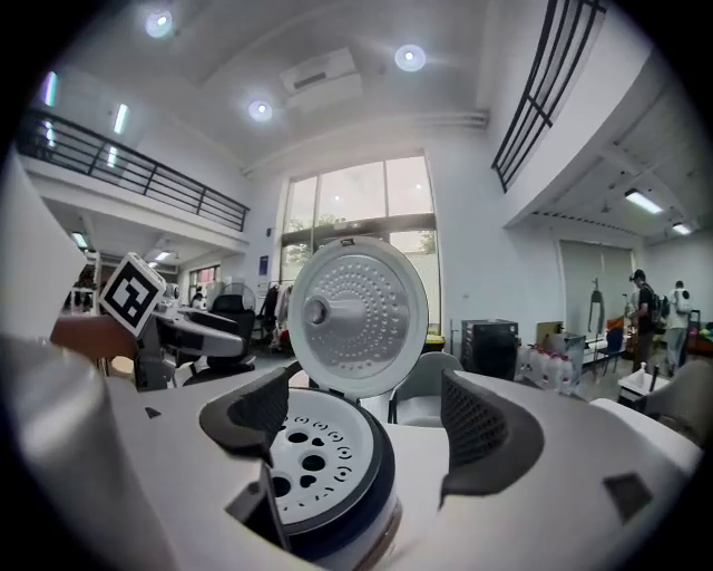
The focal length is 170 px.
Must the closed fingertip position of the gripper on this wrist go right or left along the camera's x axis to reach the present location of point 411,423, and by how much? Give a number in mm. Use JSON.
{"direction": "right", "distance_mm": 318}

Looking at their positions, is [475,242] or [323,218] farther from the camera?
[323,218]

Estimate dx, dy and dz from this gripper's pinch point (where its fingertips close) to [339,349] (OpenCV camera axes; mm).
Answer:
(-31, 62, 204)

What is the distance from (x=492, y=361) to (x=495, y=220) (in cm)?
257.2

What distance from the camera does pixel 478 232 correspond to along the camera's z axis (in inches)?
106.81

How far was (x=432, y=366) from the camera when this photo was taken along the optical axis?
1022mm

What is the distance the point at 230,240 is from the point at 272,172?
2.46m

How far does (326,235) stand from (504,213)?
3795 millimetres

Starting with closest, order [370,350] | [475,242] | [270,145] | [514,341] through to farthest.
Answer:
[370,350]
[514,341]
[475,242]
[270,145]

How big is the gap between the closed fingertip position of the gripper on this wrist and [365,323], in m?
0.19

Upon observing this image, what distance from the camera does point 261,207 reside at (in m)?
4.32

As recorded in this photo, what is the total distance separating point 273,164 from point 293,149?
2.797ft

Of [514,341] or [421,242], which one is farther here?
[421,242]

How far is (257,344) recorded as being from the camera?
3.83 meters

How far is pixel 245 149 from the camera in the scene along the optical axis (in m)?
3.48

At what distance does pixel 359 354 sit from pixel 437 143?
4.84m

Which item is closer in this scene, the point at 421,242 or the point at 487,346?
the point at 487,346

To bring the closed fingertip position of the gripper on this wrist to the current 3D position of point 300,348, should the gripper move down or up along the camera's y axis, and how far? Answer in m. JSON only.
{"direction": "down", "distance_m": 0.071}

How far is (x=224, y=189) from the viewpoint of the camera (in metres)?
3.56

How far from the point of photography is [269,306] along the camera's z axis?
12.160 feet

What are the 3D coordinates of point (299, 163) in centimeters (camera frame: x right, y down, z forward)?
(-173.8, -363.3, 407.8)

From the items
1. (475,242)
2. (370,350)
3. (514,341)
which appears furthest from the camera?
(475,242)

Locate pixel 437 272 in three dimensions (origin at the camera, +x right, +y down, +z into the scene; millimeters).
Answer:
(1554, -332, 3202)

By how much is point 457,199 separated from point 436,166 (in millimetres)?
936

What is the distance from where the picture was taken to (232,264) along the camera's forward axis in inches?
180.31

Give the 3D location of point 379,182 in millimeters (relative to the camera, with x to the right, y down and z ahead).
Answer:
(478, -2567, 3660)

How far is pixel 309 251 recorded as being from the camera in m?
4.15
